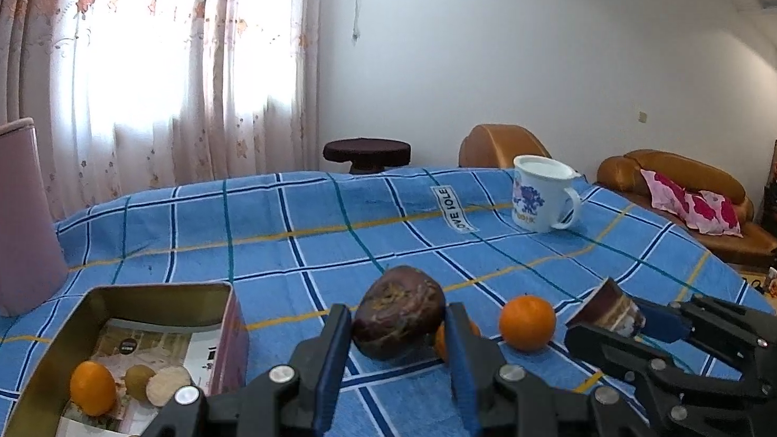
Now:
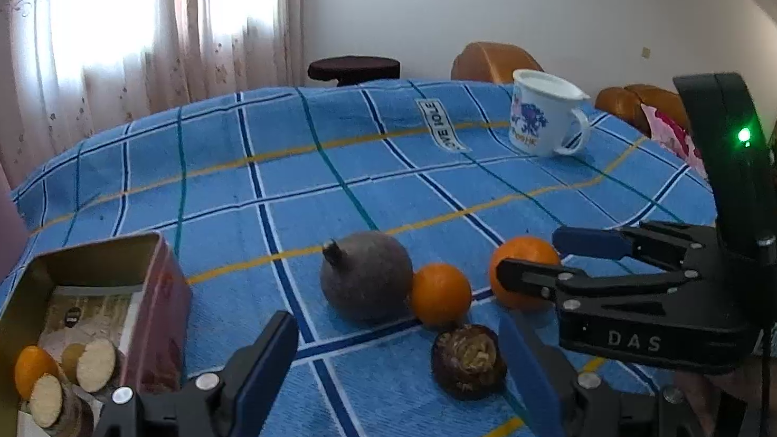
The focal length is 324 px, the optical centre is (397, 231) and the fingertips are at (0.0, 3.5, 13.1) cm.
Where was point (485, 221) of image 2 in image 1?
[492, 287]
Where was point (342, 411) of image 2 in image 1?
[383, 423]
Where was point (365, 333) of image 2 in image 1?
[398, 369]
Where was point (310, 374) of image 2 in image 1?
[356, 397]
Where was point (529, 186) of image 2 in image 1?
[528, 258]
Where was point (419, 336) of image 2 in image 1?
[441, 372]
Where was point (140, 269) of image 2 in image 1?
[202, 314]
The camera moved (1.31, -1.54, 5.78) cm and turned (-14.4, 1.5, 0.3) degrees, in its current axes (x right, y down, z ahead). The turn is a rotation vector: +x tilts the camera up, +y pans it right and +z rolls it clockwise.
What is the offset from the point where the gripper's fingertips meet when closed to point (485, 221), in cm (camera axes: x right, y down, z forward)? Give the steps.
Same point in image 1: (492, 287)
Lens distortion: too large to triangulate
Depth by eye ≈ 25.7 cm
Right of the camera ≈ 7.2 cm
Down from the camera ≈ -0.8 cm
Offset = (right, down, depth) - fingertips = (7.2, -0.8, 25.7) - (0.0, 3.5, 13.1) = (7.2, -4.3, 12.6) cm
Would closing now pinch that exact spot? no
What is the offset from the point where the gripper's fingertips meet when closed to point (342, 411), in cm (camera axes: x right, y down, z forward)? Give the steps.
Same point in image 1: (383, 423)
Lens distortion: large, but it mostly cancels out here
Corrected for the turn = (383, 423) rotated by (14.4, -1.5, -0.3) degrees = (377, 326)
Shift in y = 326 - 411 = -85 px
Pixels from centre = 326 - 231 = 95 px
Depth = (focal length × move down - pixels from centre × move ahead) / shift = (324 × (-1.54) - 95 × 5.78) / (-85) = (-498.96 - 549.1) / (-85) = -1048.06 / (-85) = 12.3 cm
Right of the camera ≈ -2.4 cm
Down from the camera ≈ 7.7 cm
Offset = (right, down, depth) - fingertips = (-2.4, 7.7, 12.3) - (0.0, 3.5, 13.1) = (-2.4, 4.2, -0.8) cm
Would closing now pinch that exact spot? no
